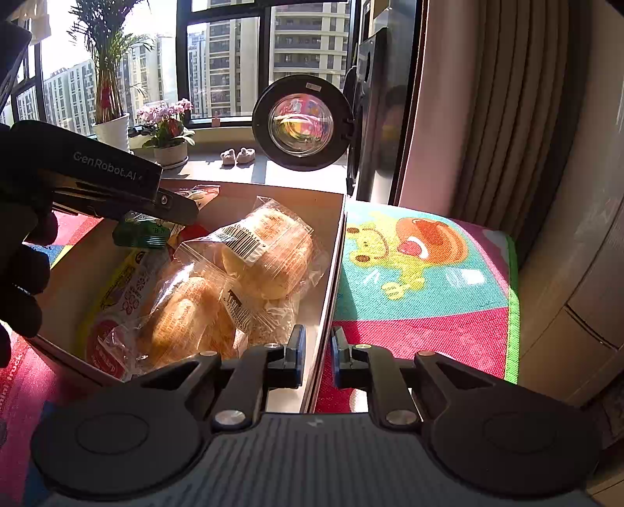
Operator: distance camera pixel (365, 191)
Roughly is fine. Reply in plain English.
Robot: Pixel (365, 191) has a depth from the camera of 92 cm.
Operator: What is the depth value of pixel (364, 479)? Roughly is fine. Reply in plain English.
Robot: The depth of pixel (364, 479) is 4 cm.
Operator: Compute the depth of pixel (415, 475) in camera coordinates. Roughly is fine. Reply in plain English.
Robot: The picture puts pixel (415, 475) at a depth of 4 cm.
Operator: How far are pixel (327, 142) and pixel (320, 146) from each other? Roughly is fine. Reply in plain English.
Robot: The straight-line distance between pixel (327, 142) and pixel (320, 146) is 4 cm.
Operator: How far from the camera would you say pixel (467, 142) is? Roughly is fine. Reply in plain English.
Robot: Relative to the camera, pixel (467, 142) sits at a depth of 37 cm.
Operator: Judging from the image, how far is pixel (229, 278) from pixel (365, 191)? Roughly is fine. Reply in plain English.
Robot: The 3D distance between pixel (229, 278) and pixel (365, 191) comes to 82 cm.
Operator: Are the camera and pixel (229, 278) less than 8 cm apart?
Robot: no
